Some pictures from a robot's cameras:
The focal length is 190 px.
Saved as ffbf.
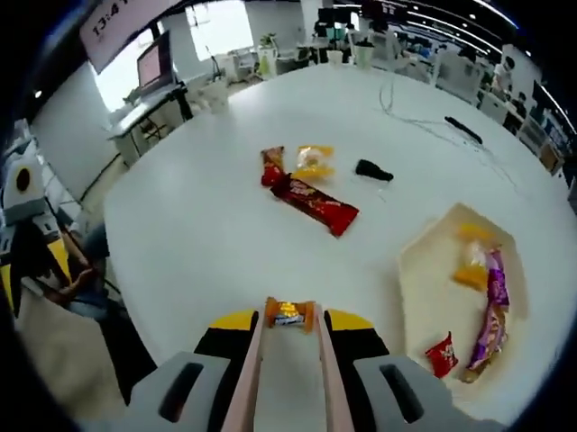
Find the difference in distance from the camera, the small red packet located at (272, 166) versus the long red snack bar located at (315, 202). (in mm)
40 mm
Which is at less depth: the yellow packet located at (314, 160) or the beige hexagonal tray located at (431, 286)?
the beige hexagonal tray
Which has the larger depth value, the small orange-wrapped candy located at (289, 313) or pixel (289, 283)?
pixel (289, 283)
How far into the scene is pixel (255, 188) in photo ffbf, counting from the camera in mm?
240 mm
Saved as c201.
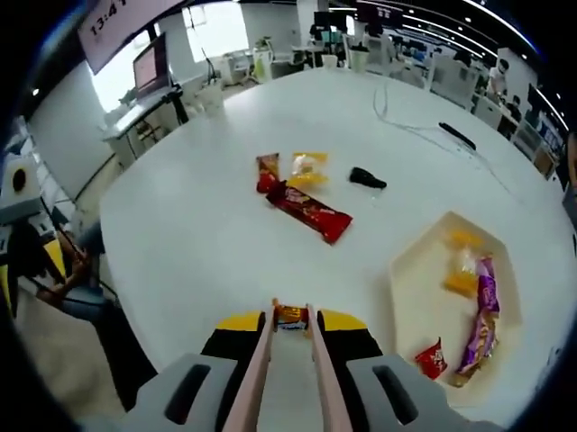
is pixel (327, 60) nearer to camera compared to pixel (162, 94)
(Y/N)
N
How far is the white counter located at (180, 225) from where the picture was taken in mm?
229 mm
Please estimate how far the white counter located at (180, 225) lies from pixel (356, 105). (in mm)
462 mm
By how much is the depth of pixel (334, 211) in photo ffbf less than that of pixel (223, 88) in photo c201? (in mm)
3171 mm
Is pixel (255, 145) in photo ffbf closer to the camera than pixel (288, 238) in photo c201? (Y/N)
N
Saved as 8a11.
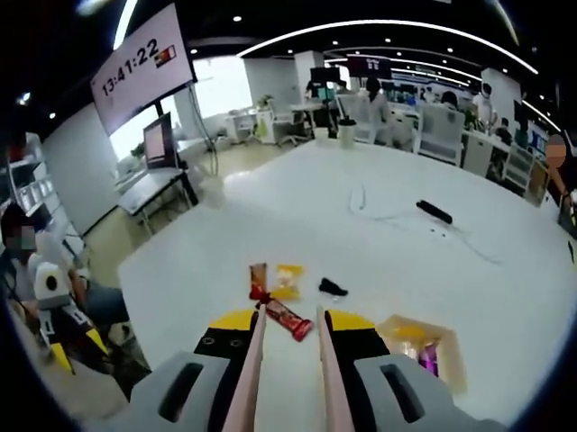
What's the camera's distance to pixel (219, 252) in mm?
420 mm
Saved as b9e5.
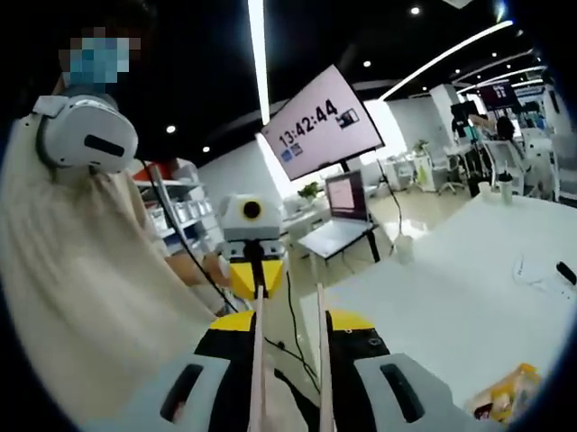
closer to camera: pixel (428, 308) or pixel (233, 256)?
pixel (233, 256)
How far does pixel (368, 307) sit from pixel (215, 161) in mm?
4827 mm
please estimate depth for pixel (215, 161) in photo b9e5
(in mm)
4412 mm
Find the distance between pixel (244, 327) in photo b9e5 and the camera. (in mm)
83 mm
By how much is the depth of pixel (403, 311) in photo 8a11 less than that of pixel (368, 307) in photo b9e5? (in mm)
239 mm
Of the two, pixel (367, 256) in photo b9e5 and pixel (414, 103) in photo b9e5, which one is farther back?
pixel (414, 103) in photo b9e5
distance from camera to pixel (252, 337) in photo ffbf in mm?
71 mm
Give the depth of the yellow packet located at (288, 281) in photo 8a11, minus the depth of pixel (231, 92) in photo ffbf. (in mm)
-2679 mm
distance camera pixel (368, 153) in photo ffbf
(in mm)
254 mm
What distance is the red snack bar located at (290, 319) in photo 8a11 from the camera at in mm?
269 mm
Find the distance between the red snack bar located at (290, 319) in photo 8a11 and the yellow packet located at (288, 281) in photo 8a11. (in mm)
73 mm
